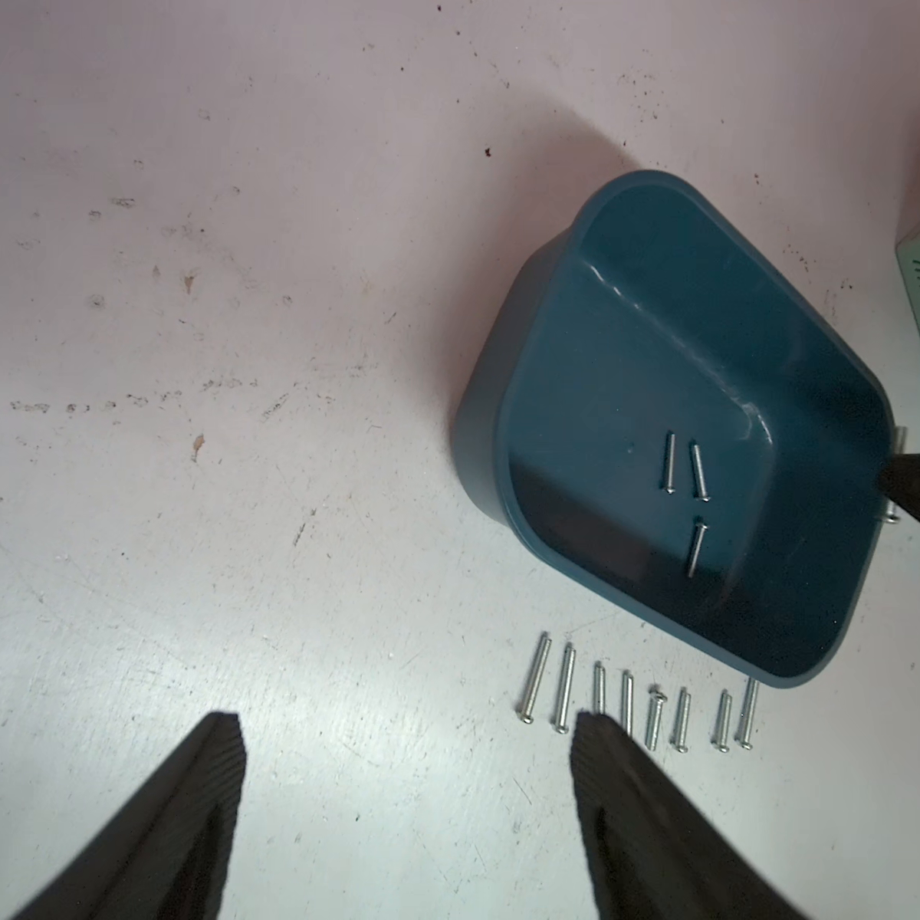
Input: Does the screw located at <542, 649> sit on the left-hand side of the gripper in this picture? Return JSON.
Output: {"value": false}
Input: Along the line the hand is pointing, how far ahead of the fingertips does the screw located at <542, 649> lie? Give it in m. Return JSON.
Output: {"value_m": 0.144}
